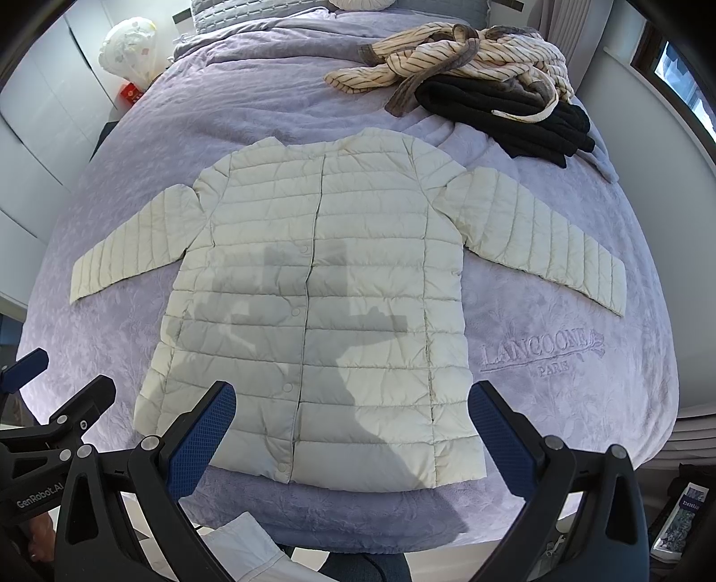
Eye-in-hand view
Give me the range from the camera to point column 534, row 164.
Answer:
44.7 centimetres
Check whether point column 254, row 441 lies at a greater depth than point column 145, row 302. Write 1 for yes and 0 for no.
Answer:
0
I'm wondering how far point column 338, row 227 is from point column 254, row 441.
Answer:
23.3 centimetres
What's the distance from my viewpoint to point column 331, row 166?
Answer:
33.3 centimetres
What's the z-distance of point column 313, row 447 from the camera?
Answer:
20.1 centimetres
